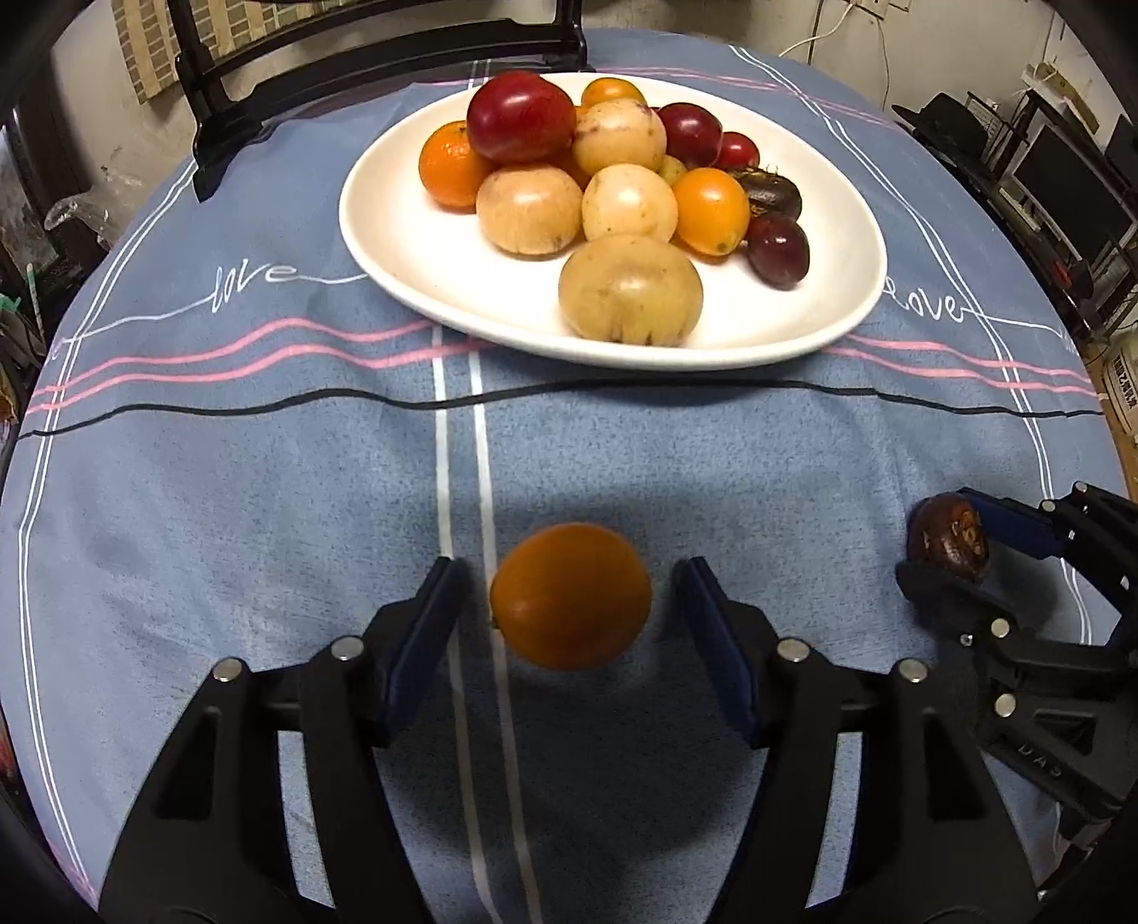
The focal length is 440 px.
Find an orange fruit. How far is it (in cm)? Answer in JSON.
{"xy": [570, 595], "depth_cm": 9.4}
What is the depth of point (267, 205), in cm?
19.5
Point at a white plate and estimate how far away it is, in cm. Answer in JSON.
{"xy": [399, 235], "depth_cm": 15.9}
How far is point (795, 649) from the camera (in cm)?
7.0
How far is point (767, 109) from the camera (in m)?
0.255
